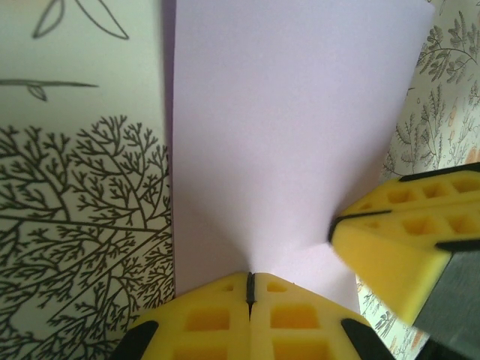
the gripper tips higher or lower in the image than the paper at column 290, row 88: lower
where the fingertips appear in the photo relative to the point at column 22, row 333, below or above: above
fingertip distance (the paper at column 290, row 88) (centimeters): 6
